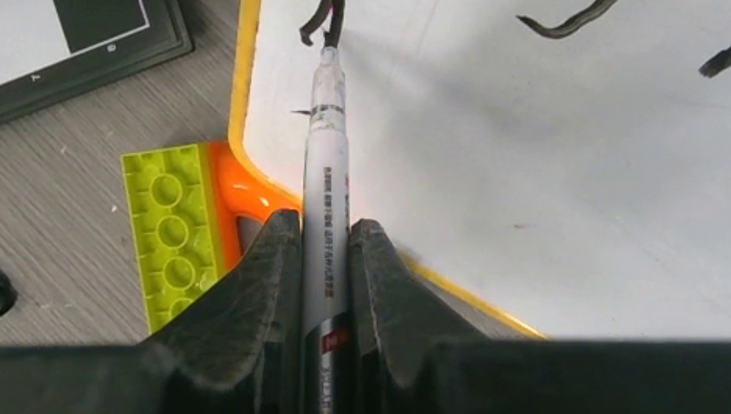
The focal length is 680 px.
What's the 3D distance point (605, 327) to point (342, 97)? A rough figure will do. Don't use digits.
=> one hundred twenty-six millimetres
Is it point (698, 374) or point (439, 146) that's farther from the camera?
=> point (439, 146)
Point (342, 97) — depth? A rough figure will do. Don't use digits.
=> one hundred sixty millimetres
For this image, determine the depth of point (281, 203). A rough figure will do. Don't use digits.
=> two hundred sixty-seven millimetres
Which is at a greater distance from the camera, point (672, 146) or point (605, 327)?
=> point (605, 327)
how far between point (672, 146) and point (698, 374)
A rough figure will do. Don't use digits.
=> one hundred thirty-two millimetres
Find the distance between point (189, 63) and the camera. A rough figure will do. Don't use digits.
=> two hundred seventy-nine millimetres
